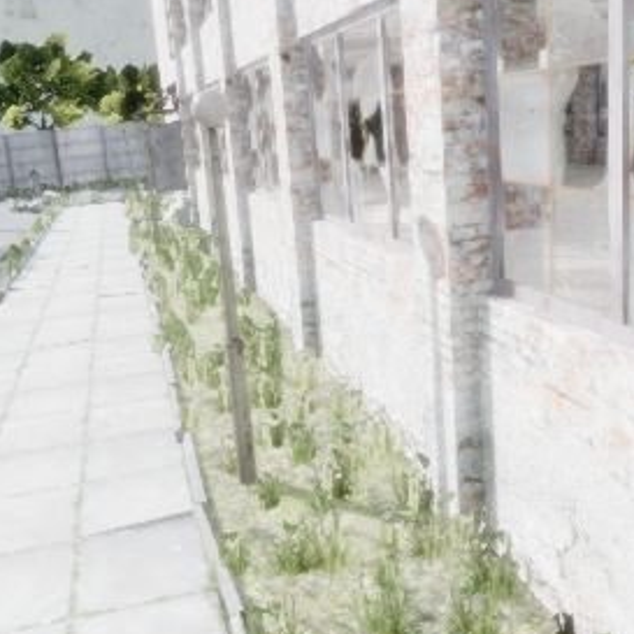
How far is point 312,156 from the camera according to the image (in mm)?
9244

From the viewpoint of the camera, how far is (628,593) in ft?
13.6

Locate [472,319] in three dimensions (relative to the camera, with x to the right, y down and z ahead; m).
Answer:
(1.05, -0.01, 5.28)

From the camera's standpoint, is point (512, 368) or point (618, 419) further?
point (512, 368)

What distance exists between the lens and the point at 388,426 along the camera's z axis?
715 cm

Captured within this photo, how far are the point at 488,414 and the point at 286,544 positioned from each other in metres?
1.69

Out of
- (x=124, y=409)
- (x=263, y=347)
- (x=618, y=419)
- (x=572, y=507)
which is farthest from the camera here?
(x=263, y=347)

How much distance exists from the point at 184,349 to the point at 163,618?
460cm

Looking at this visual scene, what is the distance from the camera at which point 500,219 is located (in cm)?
504

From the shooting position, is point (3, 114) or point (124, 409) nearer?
point (124, 409)

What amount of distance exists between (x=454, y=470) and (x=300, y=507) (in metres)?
1.45

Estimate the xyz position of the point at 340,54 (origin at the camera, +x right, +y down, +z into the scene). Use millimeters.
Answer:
(219, -2795, 7692)

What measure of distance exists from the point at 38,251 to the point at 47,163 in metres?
26.2

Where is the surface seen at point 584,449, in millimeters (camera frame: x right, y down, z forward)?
(1443, 704, 4302)

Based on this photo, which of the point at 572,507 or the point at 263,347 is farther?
the point at 263,347

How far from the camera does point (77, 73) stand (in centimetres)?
4796

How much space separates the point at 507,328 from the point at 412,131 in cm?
157

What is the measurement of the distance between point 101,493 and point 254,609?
112 inches

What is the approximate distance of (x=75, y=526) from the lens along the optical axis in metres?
6.26

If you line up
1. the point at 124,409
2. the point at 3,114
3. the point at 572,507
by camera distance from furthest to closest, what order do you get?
the point at 3,114 > the point at 124,409 > the point at 572,507

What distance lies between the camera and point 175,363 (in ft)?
33.6

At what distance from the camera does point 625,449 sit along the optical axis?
3942 millimetres

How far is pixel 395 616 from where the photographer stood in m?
4.72
